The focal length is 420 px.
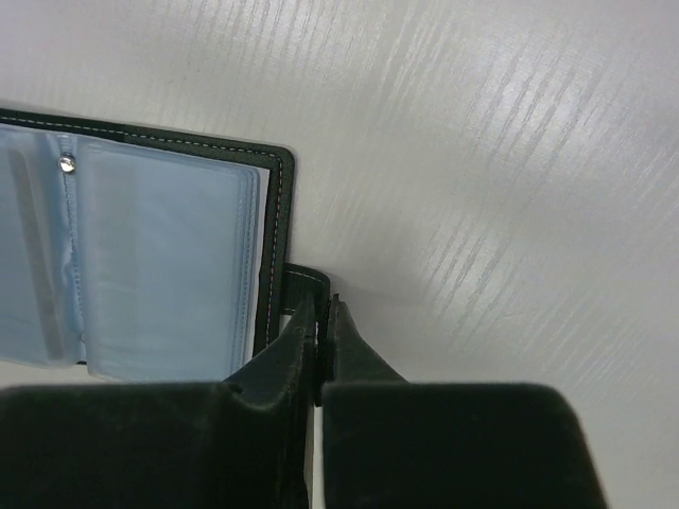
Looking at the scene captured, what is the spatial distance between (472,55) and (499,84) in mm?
12

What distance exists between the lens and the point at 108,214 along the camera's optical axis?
14.3cm

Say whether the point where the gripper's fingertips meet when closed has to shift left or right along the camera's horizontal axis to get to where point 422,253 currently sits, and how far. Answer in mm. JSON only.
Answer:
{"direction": "right", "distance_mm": 34}

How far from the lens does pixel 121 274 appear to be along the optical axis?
0.15 metres

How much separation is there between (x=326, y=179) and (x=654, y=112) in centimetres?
10.2

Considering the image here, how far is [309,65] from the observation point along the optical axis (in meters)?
0.13

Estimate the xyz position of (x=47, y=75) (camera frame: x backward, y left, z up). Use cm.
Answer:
(-13.4, 9.6, 5.9)

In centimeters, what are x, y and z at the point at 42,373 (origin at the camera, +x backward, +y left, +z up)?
(-18.3, 13.3, -5.2)

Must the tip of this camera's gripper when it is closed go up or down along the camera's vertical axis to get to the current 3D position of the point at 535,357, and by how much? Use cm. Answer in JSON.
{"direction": "down", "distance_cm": 1.9}

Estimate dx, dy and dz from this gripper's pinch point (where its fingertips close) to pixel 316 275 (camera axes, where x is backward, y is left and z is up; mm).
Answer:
(-2, 3, 13)

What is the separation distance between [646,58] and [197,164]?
139 millimetres

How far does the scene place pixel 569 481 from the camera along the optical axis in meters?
0.03

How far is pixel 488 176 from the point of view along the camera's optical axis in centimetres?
13.5

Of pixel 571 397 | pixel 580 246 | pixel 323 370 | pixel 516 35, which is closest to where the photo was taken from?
pixel 323 370

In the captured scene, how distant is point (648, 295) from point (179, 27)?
0.18 metres

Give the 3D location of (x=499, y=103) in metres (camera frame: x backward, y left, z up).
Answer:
(-0.126, -0.048, 0.047)

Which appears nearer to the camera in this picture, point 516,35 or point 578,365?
point 516,35

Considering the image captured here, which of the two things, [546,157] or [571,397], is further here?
[571,397]

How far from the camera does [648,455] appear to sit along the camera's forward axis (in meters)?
0.17

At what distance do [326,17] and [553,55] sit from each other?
0.221ft

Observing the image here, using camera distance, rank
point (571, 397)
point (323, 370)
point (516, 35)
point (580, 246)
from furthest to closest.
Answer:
point (571, 397) > point (580, 246) > point (516, 35) > point (323, 370)

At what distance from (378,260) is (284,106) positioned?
6.0 centimetres

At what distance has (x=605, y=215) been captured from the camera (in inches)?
5.37

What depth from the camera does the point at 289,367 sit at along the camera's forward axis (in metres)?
0.09

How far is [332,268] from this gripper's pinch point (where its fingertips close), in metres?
0.02

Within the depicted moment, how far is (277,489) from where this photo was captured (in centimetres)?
6.0

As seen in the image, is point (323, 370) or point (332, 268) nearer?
point (323, 370)
